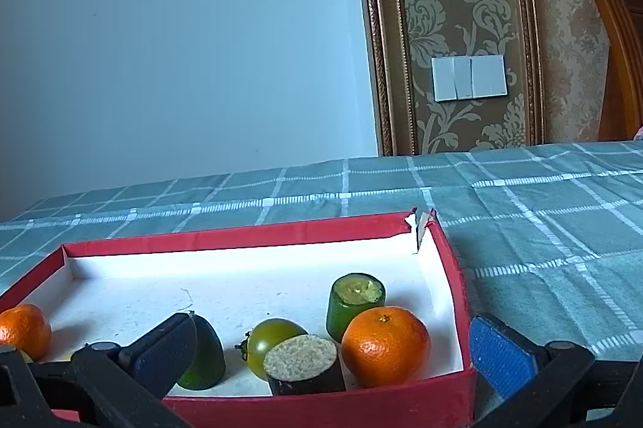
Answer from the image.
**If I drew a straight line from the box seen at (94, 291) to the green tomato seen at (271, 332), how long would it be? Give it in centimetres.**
I get 20.4cm.

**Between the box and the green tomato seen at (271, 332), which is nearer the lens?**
The green tomato is in front.

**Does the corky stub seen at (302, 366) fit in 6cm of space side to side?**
Yes

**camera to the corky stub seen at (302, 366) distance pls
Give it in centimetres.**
Roughly 19.1cm.

